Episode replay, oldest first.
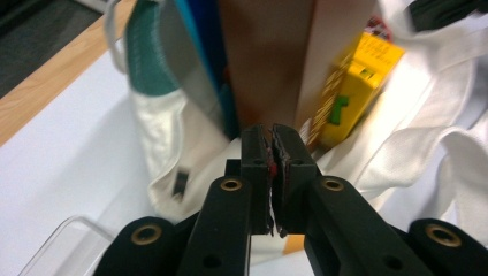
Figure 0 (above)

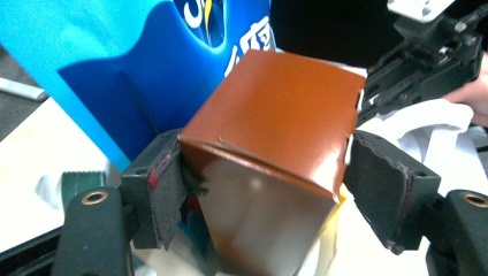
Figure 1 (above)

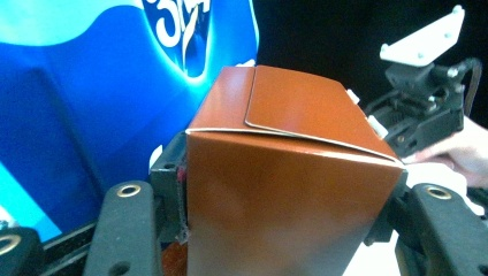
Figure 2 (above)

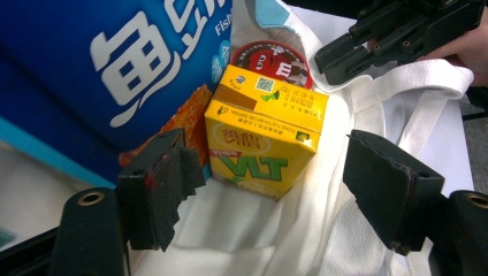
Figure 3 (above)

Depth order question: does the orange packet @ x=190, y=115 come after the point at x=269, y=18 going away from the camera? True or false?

False

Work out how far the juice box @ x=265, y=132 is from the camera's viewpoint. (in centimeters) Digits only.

13.3

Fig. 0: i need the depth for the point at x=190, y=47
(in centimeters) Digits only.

13.8

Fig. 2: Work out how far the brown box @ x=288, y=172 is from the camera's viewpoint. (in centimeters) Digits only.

6.7

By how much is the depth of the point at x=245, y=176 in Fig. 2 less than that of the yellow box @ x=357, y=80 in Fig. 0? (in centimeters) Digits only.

8.9

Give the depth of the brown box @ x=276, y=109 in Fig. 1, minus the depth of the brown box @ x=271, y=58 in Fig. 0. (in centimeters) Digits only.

-3.5

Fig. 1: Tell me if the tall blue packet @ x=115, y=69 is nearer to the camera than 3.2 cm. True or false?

False

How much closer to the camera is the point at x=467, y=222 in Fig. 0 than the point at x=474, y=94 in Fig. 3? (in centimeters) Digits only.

13.1

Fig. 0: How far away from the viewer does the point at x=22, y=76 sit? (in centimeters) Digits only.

117.7

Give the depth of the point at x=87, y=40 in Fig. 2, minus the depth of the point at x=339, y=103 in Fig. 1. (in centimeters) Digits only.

-2.1

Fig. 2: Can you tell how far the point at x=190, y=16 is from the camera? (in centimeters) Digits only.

10.7

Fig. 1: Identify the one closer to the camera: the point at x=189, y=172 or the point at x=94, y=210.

point at x=94, y=210

